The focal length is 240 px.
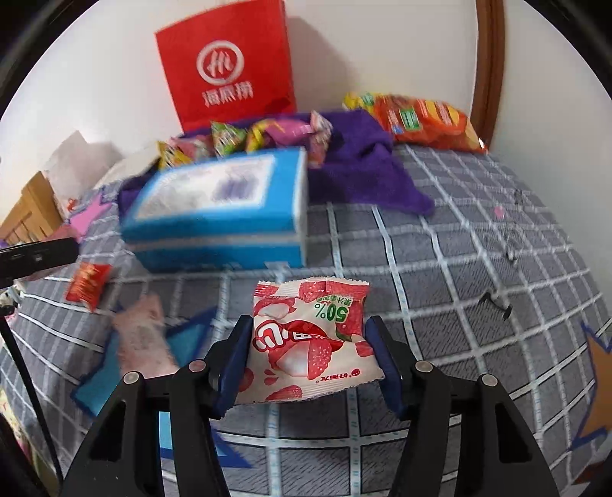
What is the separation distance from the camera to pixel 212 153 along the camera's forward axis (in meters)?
0.287

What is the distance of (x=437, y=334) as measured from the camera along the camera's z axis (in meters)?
0.131

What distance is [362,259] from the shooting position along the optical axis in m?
0.176

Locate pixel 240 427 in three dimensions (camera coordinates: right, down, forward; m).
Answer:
(-0.038, 0.091, 0.101)

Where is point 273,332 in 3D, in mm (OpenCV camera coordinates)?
(-17, 32, 102)

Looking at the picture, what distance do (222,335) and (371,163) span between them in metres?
0.204

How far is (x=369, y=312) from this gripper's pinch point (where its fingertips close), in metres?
0.042

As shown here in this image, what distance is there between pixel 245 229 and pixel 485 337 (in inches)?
6.95

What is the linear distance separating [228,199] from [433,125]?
33.2 centimetres

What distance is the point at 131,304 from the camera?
159 mm

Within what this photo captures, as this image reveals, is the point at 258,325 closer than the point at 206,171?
Yes

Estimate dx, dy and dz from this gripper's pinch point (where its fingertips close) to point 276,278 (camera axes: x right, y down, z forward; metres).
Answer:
(-0.026, -0.023, 0.039)

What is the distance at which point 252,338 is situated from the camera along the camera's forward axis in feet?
0.334

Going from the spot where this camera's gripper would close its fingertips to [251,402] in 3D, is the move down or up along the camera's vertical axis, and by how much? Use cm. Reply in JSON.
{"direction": "down", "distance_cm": 2.5}

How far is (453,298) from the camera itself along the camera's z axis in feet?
0.478

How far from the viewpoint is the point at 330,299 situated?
11.7 centimetres

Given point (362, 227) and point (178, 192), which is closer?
point (178, 192)

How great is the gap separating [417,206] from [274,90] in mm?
315

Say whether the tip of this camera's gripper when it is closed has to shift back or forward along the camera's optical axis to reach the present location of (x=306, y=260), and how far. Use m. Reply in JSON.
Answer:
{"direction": "forward", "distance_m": 0.050}

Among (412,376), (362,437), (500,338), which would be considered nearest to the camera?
(412,376)

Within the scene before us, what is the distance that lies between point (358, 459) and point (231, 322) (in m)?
0.116

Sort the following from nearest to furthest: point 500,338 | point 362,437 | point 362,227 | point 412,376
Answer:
point 412,376
point 362,437
point 500,338
point 362,227

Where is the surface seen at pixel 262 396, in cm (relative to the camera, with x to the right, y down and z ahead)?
(-2.0, 5.8, 8.7)

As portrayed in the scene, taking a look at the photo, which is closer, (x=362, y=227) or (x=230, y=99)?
(x=362, y=227)

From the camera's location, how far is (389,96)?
303 mm

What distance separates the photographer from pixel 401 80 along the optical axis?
391 mm

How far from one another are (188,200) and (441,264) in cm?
19.7
